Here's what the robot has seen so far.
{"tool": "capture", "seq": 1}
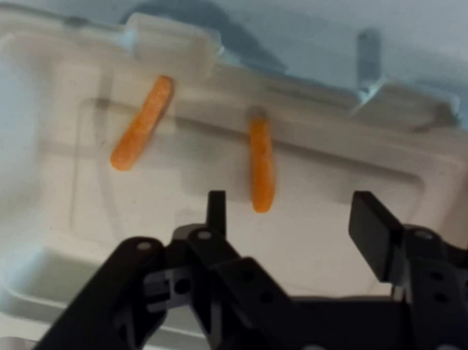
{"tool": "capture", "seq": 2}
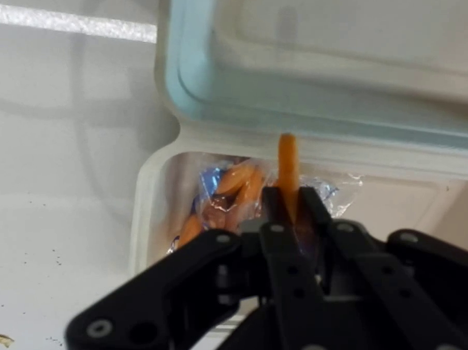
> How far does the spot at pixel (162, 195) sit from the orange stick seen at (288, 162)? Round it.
Around 8 cm
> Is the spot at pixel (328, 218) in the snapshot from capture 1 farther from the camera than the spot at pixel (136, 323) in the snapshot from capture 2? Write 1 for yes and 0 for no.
1
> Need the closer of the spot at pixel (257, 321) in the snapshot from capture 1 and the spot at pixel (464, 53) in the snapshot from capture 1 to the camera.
The spot at pixel (257, 321) in the snapshot from capture 1
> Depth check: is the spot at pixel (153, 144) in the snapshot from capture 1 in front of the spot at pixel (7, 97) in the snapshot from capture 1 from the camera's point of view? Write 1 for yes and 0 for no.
0
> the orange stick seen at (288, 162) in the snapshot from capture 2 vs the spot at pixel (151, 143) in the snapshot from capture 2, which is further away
The spot at pixel (151, 143) in the snapshot from capture 2
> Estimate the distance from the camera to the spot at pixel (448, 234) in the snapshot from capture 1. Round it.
Around 18 cm
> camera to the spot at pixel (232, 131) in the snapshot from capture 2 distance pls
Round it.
Around 18 cm
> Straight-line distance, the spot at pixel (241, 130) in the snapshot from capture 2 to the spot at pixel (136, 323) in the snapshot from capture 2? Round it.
Around 11 cm
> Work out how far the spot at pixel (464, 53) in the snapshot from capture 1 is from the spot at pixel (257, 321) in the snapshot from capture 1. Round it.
Around 14 cm
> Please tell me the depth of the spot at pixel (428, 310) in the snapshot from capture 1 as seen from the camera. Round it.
Around 8 cm
